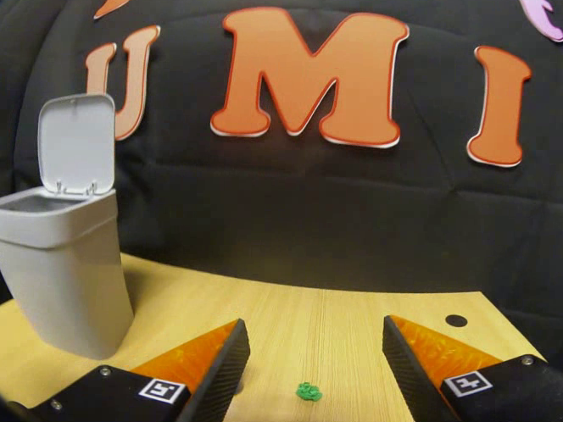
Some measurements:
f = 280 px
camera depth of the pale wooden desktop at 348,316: 55.3 centimeters
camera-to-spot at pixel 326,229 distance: 57.5 centimeters
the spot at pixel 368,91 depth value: 44.7 centimeters
